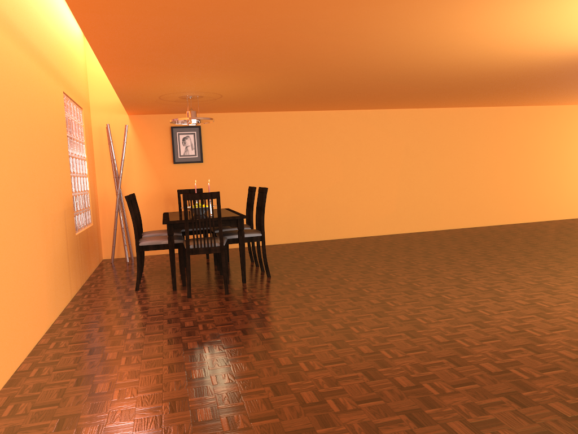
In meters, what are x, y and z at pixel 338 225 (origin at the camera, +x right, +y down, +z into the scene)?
(0.67, 0.11, 6.75)

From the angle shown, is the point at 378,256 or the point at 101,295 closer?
the point at 101,295

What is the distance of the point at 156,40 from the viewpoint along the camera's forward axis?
290 cm

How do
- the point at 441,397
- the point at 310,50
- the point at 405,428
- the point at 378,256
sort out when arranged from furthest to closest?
the point at 378,256 → the point at 310,50 → the point at 441,397 → the point at 405,428

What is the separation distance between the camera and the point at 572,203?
7634 mm

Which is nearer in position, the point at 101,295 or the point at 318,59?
the point at 318,59

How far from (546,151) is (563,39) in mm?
4525

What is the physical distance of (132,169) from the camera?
6.06m

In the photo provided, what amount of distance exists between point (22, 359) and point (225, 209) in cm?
273

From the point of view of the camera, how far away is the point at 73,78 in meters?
4.89

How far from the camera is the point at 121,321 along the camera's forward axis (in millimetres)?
3280

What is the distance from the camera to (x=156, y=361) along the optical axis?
8.25 ft

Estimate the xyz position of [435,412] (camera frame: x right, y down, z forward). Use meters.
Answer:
(0.54, 0.72, 1.84)

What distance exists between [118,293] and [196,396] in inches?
90.8

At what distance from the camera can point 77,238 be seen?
14.6ft

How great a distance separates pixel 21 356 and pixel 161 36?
188cm

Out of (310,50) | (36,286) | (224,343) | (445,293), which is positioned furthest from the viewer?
(445,293)

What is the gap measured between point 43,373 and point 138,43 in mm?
1878

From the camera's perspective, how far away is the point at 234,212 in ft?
15.5

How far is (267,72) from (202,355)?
232 cm

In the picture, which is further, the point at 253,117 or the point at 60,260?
the point at 253,117

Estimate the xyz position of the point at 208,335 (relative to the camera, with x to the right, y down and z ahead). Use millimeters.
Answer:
(-467, 685, 2887)

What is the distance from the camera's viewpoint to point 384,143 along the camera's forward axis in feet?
22.4
